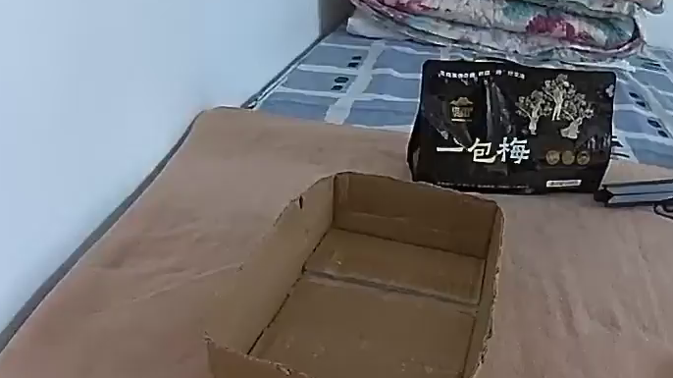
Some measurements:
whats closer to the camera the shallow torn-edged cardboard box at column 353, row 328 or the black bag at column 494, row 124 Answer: The shallow torn-edged cardboard box
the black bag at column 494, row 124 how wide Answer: 14.8 cm
